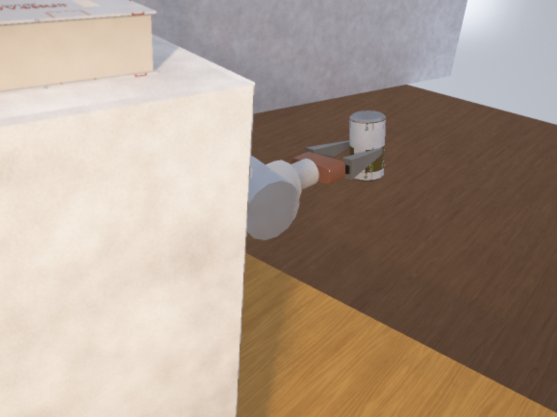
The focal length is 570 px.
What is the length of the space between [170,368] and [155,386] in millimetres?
12

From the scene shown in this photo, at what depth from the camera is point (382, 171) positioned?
43.12 inches

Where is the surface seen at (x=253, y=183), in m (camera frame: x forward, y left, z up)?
(0.853, 0.037, 0.038)

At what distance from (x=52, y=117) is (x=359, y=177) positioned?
922 mm

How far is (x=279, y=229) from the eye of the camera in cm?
89.7

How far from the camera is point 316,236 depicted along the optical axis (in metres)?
2.734

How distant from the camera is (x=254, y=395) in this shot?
2.567ft

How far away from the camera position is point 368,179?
108.6cm

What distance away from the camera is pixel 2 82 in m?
0.215

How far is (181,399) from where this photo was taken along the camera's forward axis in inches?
12.14

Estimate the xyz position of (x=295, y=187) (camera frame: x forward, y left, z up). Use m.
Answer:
(0.918, -0.028, 0.033)

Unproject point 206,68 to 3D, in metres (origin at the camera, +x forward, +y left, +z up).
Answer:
(0.264, 0.033, 0.065)

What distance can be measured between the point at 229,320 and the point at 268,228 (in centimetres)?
57.8

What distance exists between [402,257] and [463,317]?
0.435 metres

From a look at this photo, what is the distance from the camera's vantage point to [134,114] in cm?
21.7

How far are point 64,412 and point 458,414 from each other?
2.139 ft

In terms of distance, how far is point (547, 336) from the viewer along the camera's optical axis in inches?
87.55
